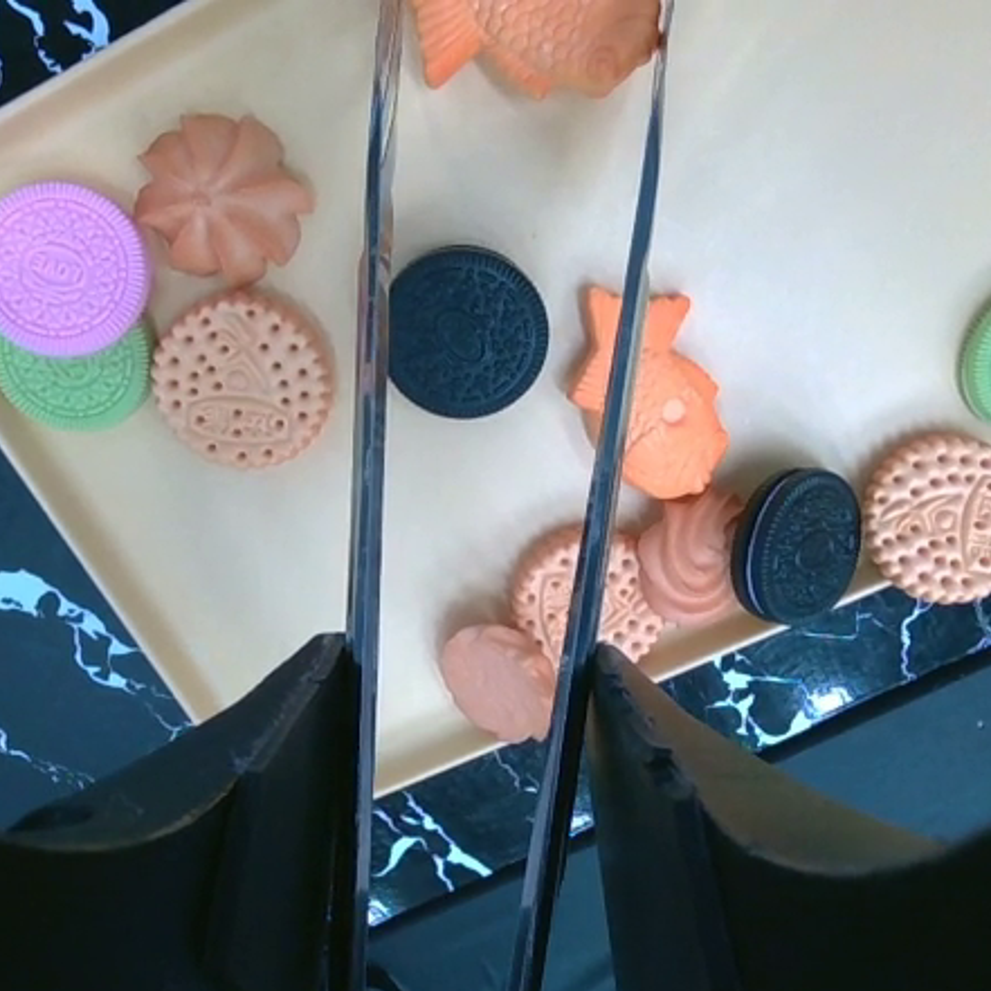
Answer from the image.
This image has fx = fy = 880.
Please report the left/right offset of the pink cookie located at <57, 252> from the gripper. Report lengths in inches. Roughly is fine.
My estimate is 4 in to the left.

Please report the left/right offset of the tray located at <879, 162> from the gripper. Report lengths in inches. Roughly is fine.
My estimate is 4 in to the right.

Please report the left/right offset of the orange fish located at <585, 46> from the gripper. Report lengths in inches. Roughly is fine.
My estimate is 1 in to the right.

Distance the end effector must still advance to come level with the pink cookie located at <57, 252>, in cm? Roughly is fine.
Around 12 cm forward.

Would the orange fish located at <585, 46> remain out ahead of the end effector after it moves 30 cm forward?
nope

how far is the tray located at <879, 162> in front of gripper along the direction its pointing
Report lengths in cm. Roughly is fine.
Something like 15 cm.

